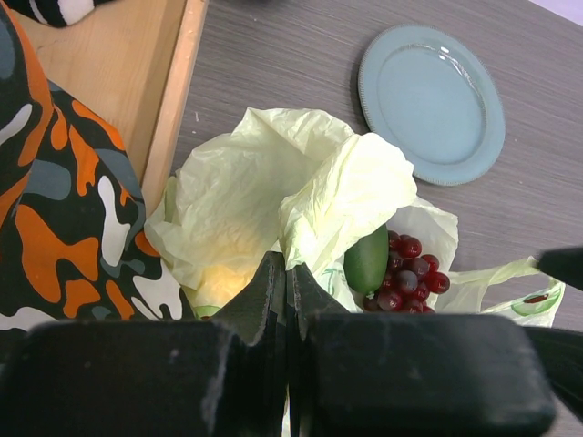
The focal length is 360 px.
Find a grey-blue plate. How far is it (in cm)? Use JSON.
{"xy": [430, 99], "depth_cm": 45.9}
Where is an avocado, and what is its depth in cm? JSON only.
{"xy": [367, 257], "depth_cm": 29.1}
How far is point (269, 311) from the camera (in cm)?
8.8
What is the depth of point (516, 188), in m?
0.487
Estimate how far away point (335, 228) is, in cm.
16.8
